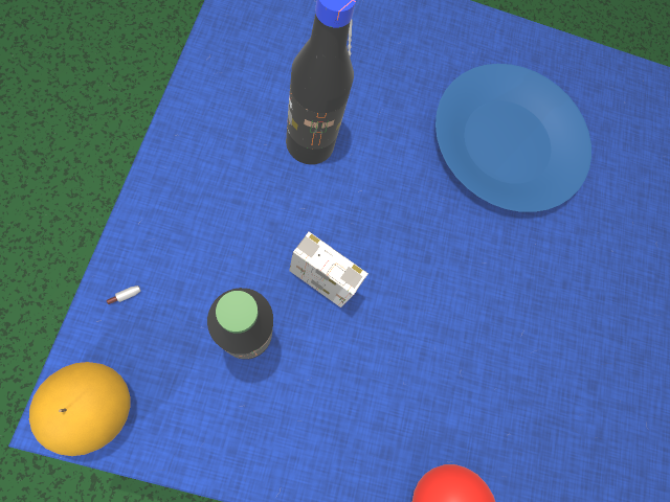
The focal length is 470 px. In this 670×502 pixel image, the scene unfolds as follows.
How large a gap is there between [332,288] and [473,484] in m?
0.23

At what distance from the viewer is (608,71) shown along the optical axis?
674 millimetres

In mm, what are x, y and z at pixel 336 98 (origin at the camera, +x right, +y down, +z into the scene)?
(1, -144, 441)

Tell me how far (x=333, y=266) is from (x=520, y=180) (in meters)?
0.30

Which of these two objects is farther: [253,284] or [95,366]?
[253,284]

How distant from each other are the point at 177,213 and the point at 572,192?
0.48 metres

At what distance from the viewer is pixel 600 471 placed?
1.700 feet

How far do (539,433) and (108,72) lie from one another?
1307 millimetres

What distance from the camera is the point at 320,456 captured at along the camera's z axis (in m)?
0.48

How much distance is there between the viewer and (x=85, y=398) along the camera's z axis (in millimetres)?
400

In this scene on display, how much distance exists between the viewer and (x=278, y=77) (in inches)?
23.41

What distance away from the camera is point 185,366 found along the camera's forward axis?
1.597 feet

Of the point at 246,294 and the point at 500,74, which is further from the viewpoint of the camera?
the point at 500,74

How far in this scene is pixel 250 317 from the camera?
1.115 ft

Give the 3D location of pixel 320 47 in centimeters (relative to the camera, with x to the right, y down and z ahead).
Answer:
(-1.2, -17.2, 39.2)

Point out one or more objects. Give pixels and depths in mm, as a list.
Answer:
- plate (513, 137): 615 mm
- box (326, 270): 451 mm
- bottle (320, 84): 423 mm

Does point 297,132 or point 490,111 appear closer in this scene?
point 297,132

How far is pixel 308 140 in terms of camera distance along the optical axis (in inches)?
20.19
